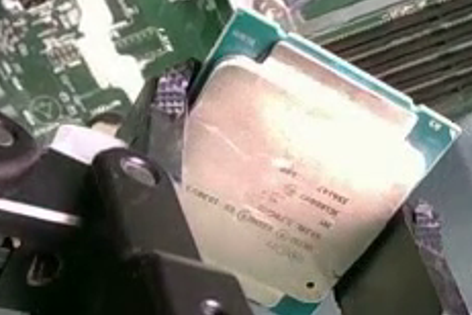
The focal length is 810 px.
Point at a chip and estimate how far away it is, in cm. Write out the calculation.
Pixel: (313, 170)
Edge pixels: (187, 116), (382, 227)
Span in pixels = sqrt((382 - 187)^2 + (227 - 116)^2) = 224 px
True span ≈ 4.3 cm
Distance from the camera = focal length * true span / span in pixels = 810 * 4.3 / 224 = 15.5 cm
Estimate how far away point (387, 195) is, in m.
0.150
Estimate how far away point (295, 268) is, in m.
0.159
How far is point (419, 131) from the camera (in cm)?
14.8
